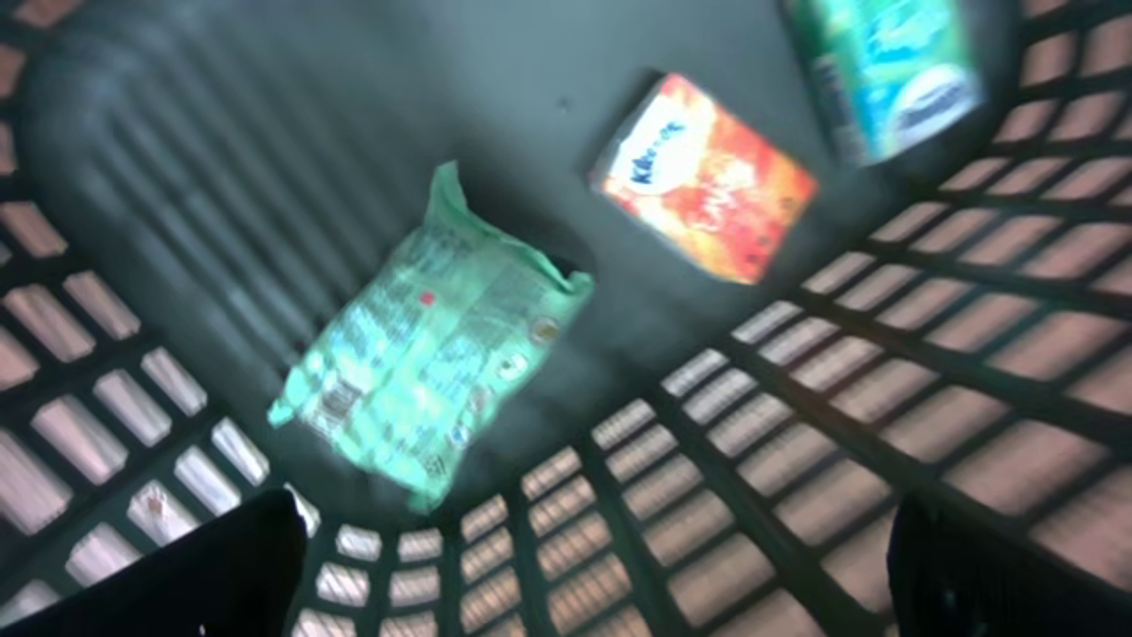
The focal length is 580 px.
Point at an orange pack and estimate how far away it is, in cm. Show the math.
Location: (694, 174)
Edges: (629, 124), (783, 240)
Apparent size = sqrt((783 - 629)^2 + (240 - 124)^2) = 193 px
True size ≈ 7.6 cm
Depth = focal length * true size / apparent size = 580 * 7.6 / 193 = 22.8 cm
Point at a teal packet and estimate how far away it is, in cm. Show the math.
Location: (434, 345)
Edges: (349, 459), (511, 238)
Apparent size = sqrt((511 - 349)^2 + (459 - 238)^2) = 274 px
True size ≈ 11.2 cm
Depth = focal length * true size / apparent size = 580 * 11.2 / 274 = 23.7 cm
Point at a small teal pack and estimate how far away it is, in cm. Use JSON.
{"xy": [887, 52], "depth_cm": 21.5}
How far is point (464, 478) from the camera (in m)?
0.254
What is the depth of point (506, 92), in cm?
22.9
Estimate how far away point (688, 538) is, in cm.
17.0
